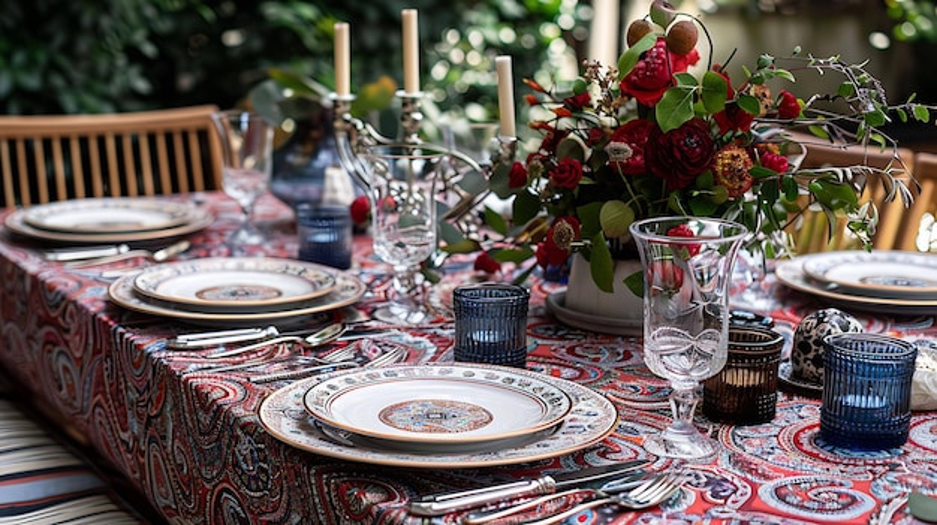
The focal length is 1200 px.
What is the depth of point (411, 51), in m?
1.590
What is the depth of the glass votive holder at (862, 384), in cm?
100.8
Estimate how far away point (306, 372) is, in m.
1.237
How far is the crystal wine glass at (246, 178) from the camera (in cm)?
186.1
